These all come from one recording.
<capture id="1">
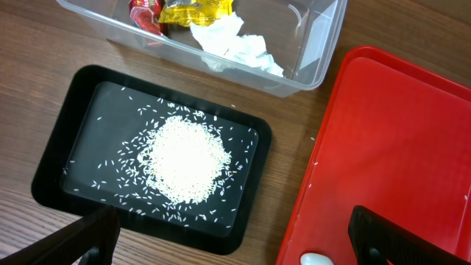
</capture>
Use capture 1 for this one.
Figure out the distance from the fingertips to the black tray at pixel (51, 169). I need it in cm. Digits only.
31.2
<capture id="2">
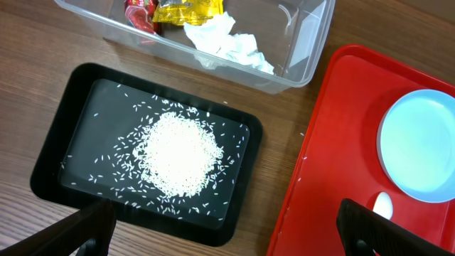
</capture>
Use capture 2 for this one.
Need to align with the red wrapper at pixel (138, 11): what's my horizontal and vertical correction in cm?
left by 12.2; up by 7.9
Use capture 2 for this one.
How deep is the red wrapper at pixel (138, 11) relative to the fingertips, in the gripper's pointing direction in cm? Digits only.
28.1
